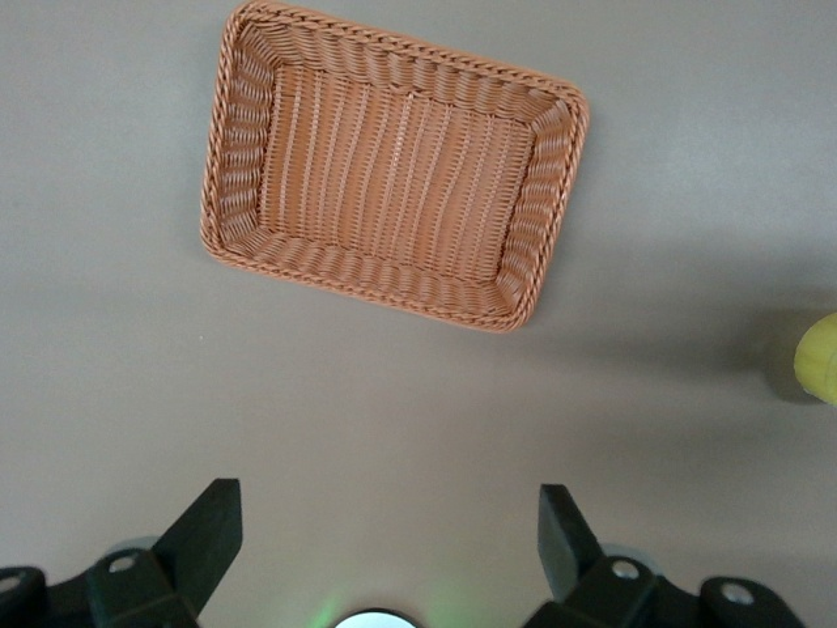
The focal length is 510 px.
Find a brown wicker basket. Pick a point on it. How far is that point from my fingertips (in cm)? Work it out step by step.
Where the fingertips would meet: pixel (390, 511), depth ≈ 16.4 cm
Brown wicker basket: pixel (387, 169), depth ≈ 53.7 cm
Forward = object depth - fingertip depth = 53.7 - 16.4 = 37.3 cm
Right of the fingertips ≈ -2.7 cm
Down from the fingertips ≈ -22.1 cm
Distance = √(forward² + right² + down²) = √(37.3² + (-2.7)² + (-22.1)²) = 43.4 cm
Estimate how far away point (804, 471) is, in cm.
61.2
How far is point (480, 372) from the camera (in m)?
0.593
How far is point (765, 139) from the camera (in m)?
0.517
